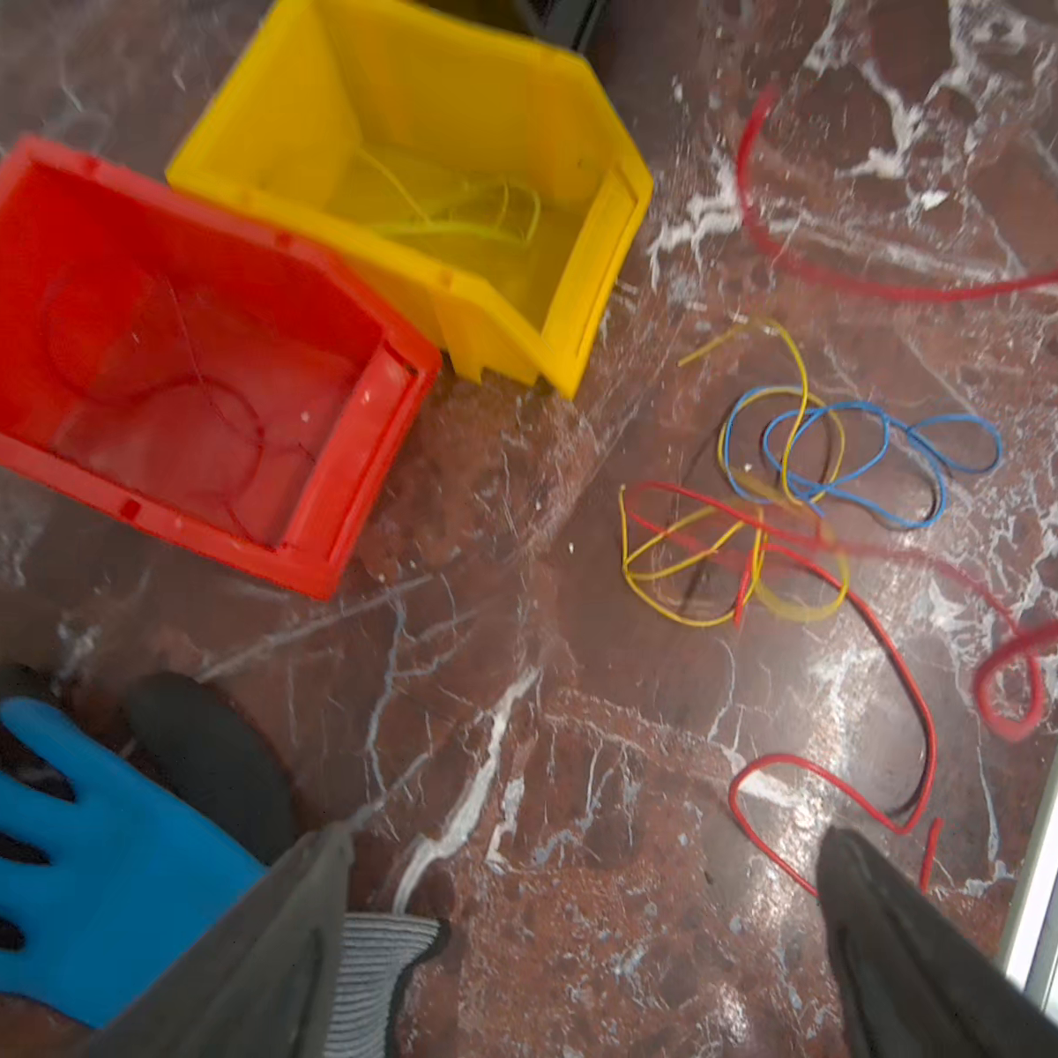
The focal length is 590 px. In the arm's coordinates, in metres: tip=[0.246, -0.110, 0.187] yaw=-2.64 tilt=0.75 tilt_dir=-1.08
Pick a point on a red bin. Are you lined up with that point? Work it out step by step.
Red bin: at (121, 339)
Where the gripper would land if it went straight down: (577, 762)
Offset right in the picture ≈ -0.235 m
Offset up in the picture ≈ 0.195 m
Picture right, in the arm's axes = (cos(yaw), sin(yaw)) = (cos(-2.64), sin(-2.64)) = (-0.877, -0.481)
Picture up, in the arm's axes = (-sin(yaw), cos(yaw)) = (0.481, -0.877)
Move = offset right * picture right + offset up * picture up = -0.235 * (-0.877, -0.481) + 0.195 * (0.481, -0.877) = (0.300, -0.058) m
Goal = tip + move = (0.246, -0.110) + (0.300, -0.058) = (0.546, -0.168) m
Length of the move = sqrt(0.300^2 + (-0.058)^2) = 0.306 m
Lined up (within 0.02 m)? 0.306 >= 0.02, so no
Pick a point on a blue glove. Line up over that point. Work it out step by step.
Blue glove: at (145, 872)
Where the gripper would land if it went straight down: (577, 762)
Offset right in the picture ≈ -0.166 m
Offset up in the picture ≈ -0.034 m
Picture right, in the arm's axes = (cos(yaw), sin(yaw)) = (cos(-2.64), sin(-2.64)) = (-0.877, -0.481)
Picture up, in the arm's axes = (-sin(yaw), cos(yaw)) = (0.481, -0.877)
Move = offset right * picture right + offset up * picture up = -0.166 * (-0.877, -0.481) + (-0.034) * (0.481, -0.877) = (0.129, 0.110) m
Goal = tip + move = (0.246, -0.110) + (0.129, 0.110) = (0.375, 0.000) m
Length of the move = sqrt(0.129^2 + 0.110^2) = 0.170 m
Lined up already (within 0.02 m)? 0.170 >= 0.02, so no
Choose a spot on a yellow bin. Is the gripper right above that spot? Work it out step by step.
Yellow bin: at (415, 137)
Where the gripper would land if it went straight down: (577, 762)
Offset right in the picture ≈ -0.088 m
Offset up in the picture ≈ 0.307 m
Picture right, in the arm's axes = (cos(yaw), sin(yaw)) = (cos(-2.64), sin(-2.64)) = (-0.877, -0.481)
Picture up, in the arm's axes = (-sin(yaw), cos(yaw)) = (0.481, -0.877)
Move = offset right * picture right + offset up * picture up = -0.088 * (-0.877, -0.481) + 0.307 * (0.481, -0.877) = (0.225, -0.227) m
Goal = tip + move = (0.246, -0.110) + (0.225, -0.227) = (0.471, -0.337) m
Length of the move = sqrt(0.225^2 + (-0.227)^2) = 0.320 m
Lined up (within 0.02 m)? 0.320 >= 0.02, so no
